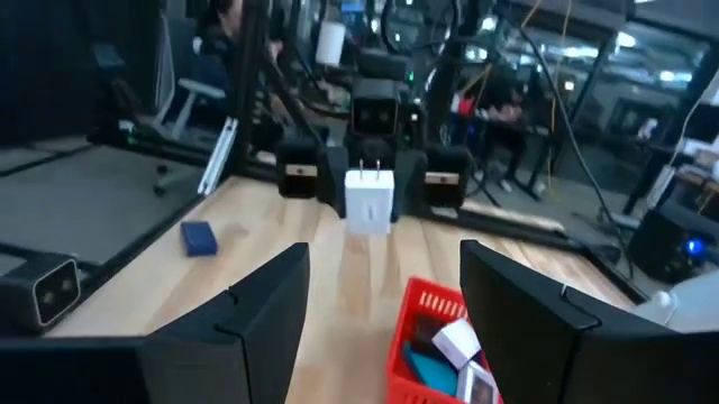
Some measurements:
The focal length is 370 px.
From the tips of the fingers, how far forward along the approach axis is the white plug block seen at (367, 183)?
0.165 metres
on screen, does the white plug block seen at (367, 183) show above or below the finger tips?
above
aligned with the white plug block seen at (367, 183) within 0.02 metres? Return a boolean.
false
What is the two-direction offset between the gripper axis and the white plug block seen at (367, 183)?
left: 0.003 metres / down: 0.030 metres
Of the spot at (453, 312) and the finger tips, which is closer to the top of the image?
the finger tips
